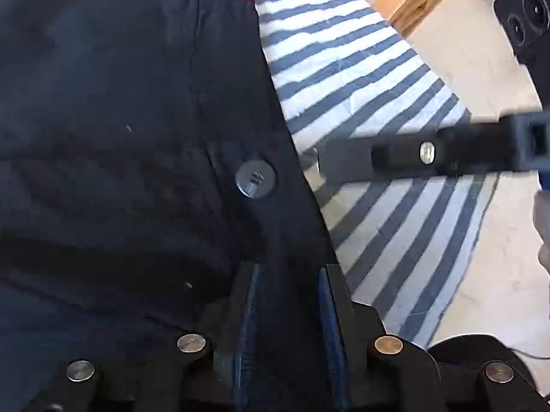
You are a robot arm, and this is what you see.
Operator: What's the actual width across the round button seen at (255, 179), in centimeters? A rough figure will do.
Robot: around 2 centimeters
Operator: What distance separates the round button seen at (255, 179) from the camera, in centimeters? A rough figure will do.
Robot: around 17 centimeters
